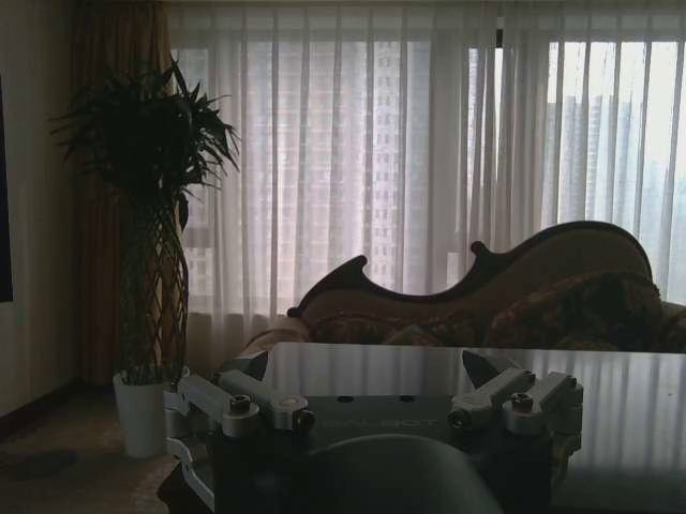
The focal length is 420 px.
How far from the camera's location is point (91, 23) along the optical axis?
2396mm

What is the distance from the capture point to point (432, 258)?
2566mm

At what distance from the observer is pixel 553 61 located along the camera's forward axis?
2493mm

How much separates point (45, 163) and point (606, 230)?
111.67 inches

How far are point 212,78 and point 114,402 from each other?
1.991 meters

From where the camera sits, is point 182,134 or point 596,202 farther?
point 596,202

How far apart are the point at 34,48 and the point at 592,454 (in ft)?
9.258

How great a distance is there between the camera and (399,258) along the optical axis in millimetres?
2574

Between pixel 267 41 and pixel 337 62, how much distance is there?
17.31 inches

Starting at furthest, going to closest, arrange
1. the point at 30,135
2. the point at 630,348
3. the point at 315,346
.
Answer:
1. the point at 30,135
2. the point at 630,348
3. the point at 315,346

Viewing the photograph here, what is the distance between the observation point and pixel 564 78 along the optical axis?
2496mm

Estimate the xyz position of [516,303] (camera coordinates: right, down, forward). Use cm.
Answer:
(73.8, 18.0, 181.0)

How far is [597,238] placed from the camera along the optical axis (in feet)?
6.245

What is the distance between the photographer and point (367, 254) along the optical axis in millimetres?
2544

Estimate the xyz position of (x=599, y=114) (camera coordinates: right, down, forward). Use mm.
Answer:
(1524, -884, 2500)

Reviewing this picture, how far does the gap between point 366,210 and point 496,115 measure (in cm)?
97.0

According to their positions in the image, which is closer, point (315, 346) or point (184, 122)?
point (315, 346)

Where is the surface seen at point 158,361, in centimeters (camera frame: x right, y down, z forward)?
(-99.0, 53.0, 223.2)

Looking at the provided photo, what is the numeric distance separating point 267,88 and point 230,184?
2.040 ft

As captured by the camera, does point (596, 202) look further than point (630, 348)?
Yes

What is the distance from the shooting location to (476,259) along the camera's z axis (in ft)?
6.531

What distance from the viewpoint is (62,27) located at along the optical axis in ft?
7.655

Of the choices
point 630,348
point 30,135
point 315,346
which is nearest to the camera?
point 315,346
